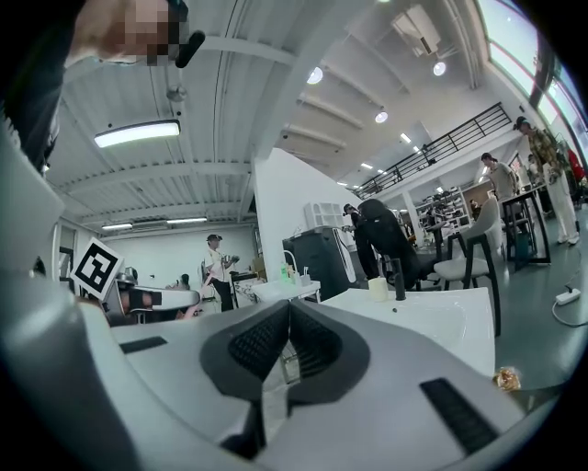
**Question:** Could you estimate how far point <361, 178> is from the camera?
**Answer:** 726 cm

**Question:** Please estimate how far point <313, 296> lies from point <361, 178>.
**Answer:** 807 cm

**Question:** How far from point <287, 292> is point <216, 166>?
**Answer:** 242 cm

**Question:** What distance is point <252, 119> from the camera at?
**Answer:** 154 cm

